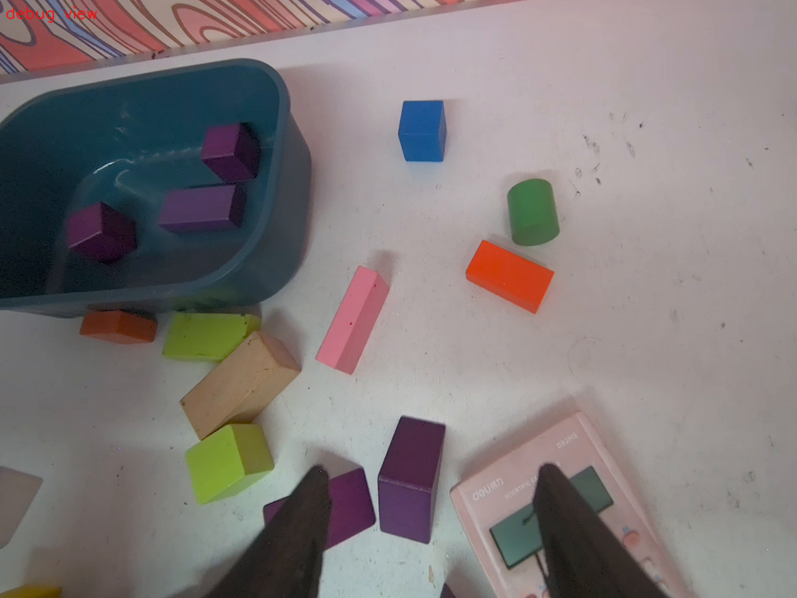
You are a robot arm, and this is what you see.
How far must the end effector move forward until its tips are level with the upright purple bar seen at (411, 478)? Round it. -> 0.06 meters
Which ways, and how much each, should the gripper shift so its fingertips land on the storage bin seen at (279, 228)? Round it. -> Left 0.10 meters, up 0.01 meters, forward 0.15 meters
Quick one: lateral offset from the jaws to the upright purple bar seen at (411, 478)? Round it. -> Left 0.01 meters
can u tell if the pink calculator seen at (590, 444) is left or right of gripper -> Right
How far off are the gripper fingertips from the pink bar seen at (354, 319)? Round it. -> 0.14 meters
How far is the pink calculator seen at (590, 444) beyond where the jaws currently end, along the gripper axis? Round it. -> 0.07 meters
